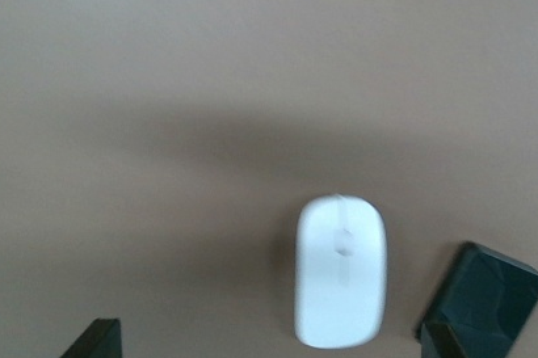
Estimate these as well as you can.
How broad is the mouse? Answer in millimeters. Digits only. 63
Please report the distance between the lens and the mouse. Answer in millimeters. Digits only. 349
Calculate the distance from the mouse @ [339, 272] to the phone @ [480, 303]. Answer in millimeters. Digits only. 117
